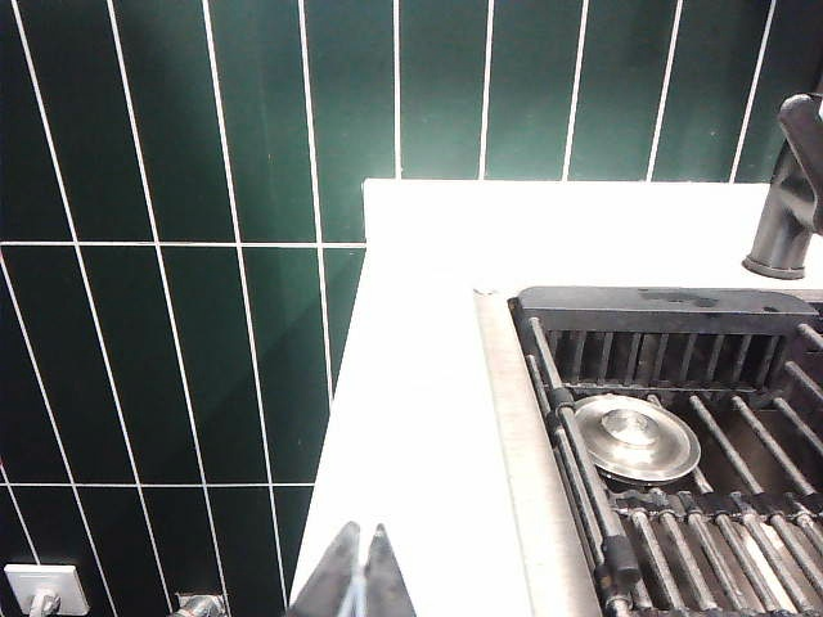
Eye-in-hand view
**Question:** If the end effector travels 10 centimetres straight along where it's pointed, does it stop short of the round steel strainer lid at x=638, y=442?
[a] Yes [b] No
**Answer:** [a] Yes

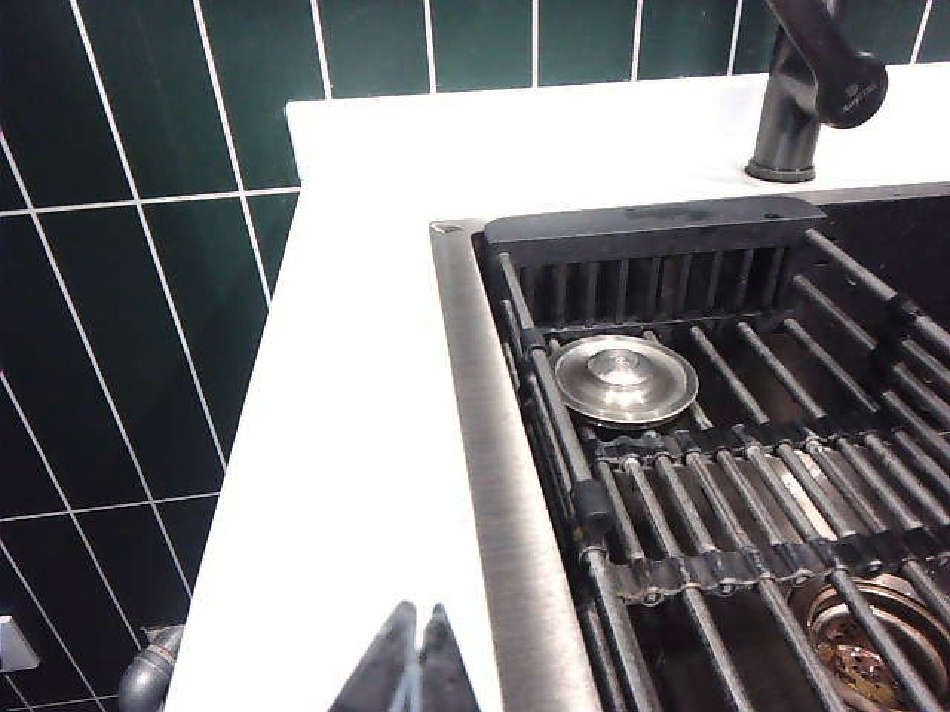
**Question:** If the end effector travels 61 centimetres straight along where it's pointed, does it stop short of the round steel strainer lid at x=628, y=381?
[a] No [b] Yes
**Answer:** [a] No

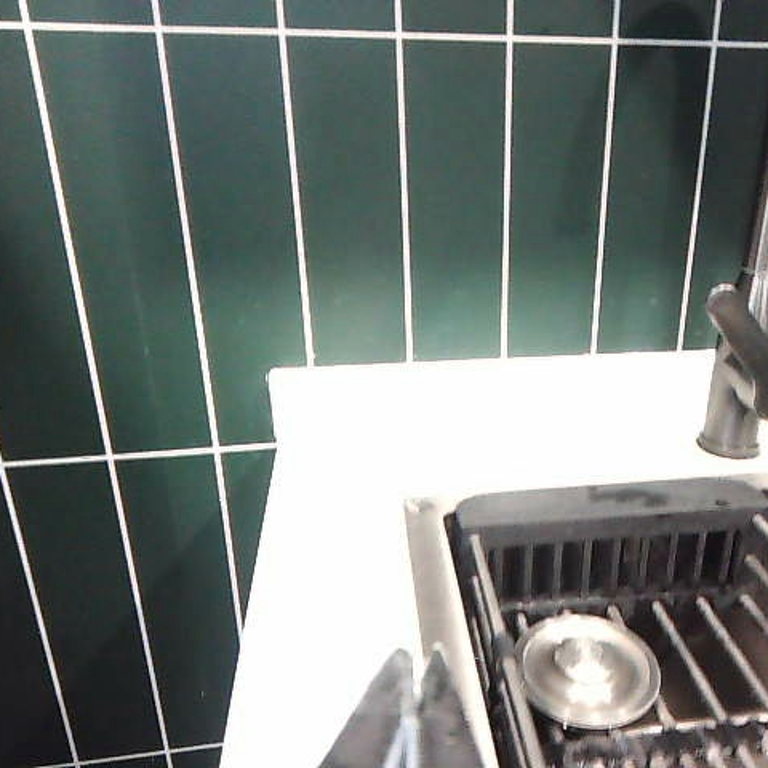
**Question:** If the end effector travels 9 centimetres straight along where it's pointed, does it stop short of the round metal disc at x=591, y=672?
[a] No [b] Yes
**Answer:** [b] Yes

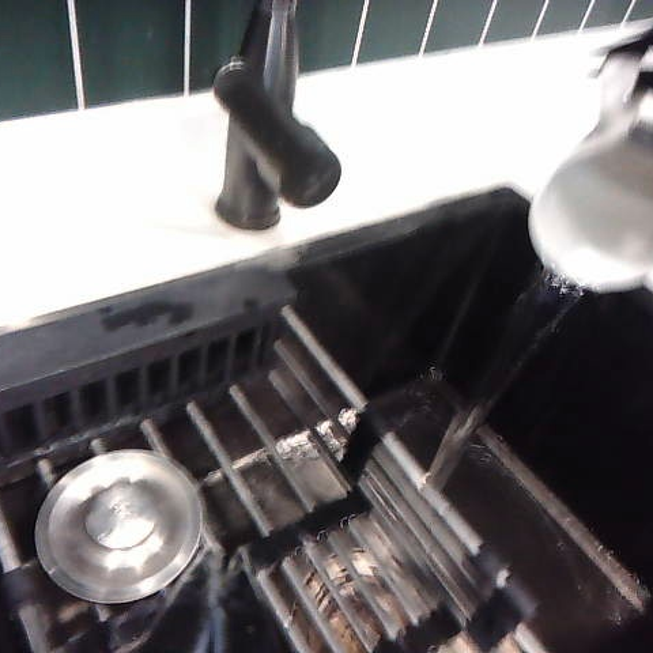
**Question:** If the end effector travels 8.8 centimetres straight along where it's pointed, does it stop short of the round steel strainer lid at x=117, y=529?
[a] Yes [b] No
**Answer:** [a] Yes

